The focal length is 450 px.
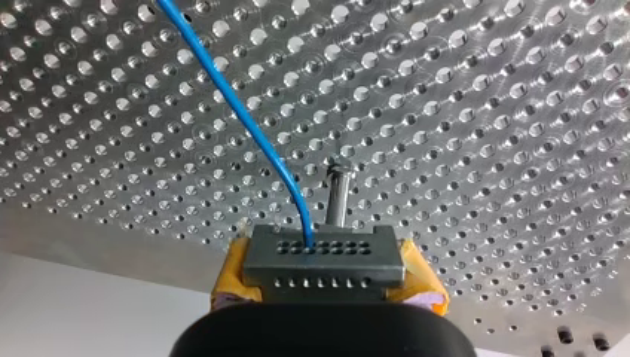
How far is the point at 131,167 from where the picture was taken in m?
0.308

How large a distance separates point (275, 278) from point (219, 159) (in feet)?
0.629

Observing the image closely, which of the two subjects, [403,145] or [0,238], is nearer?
[403,145]

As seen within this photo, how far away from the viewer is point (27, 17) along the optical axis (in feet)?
0.809

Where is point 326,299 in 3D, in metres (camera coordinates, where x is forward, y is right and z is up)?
(0.118, 0.002, -0.029)

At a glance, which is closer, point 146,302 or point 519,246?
point 519,246

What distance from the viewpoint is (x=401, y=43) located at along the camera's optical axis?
23.0cm

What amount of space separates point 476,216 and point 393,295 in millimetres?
201

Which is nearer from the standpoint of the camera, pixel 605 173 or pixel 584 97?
pixel 584 97

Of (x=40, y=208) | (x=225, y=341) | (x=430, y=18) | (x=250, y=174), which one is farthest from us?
(x=40, y=208)

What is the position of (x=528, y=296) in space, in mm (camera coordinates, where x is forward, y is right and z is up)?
(346, 163, -81)

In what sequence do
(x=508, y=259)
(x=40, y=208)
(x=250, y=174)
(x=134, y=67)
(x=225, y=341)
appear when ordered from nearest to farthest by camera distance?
(x=225, y=341)
(x=134, y=67)
(x=250, y=174)
(x=508, y=259)
(x=40, y=208)

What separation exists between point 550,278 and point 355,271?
270 mm

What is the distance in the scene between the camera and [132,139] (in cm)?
29.2

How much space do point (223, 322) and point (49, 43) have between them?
0.246 metres

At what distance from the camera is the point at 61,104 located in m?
0.282

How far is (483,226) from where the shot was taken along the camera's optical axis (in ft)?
1.001

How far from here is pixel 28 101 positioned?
0.284 metres

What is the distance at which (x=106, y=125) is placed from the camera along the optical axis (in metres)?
0.288

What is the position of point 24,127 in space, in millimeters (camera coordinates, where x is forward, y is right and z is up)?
(297, -194, 42)

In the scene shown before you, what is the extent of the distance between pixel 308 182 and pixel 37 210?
8.63 inches

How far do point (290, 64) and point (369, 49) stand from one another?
0.043 m

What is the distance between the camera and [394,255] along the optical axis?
0.119m
